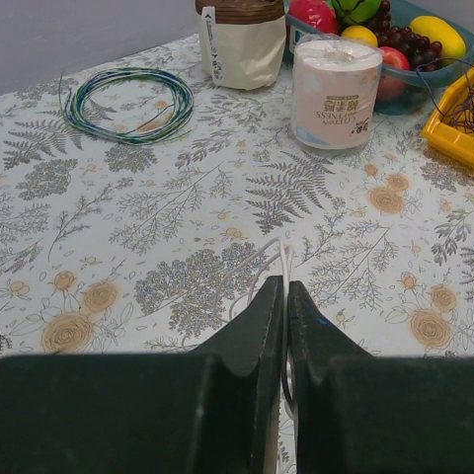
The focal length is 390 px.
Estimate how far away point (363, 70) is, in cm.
44.1
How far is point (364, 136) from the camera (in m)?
0.517
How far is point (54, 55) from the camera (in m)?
0.554
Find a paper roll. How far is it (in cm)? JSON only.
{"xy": [335, 71], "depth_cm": 43.5}
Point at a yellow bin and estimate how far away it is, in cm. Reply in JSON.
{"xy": [469, 148], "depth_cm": 51.2}
